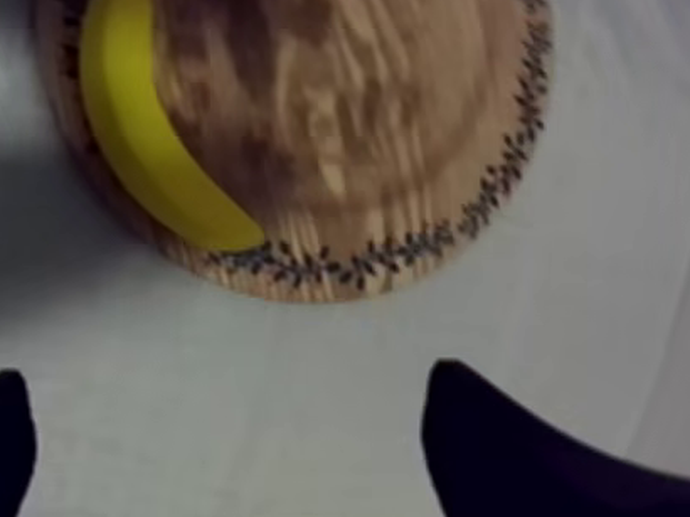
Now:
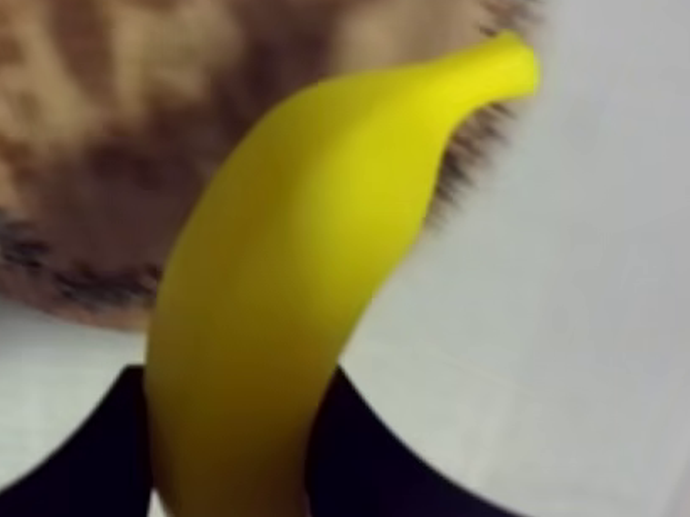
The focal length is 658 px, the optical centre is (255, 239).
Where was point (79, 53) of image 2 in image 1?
[245, 63]
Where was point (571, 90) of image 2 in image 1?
[558, 152]
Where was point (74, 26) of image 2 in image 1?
[245, 41]
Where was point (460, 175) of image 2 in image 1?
[486, 203]
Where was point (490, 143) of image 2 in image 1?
[508, 182]
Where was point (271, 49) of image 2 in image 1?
[379, 90]
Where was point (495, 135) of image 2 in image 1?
[511, 177]
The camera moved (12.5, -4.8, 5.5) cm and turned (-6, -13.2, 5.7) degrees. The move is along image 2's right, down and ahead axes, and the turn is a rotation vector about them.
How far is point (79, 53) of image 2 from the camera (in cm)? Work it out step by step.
Match in image 1: (245, 63)
Lens distortion: too large to triangulate
Depth by eye ≈ 24.4 cm
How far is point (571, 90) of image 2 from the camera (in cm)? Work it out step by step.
Match in image 1: (558, 152)
Lens distortion: too large to triangulate
Depth by eye ≈ 27.4 cm
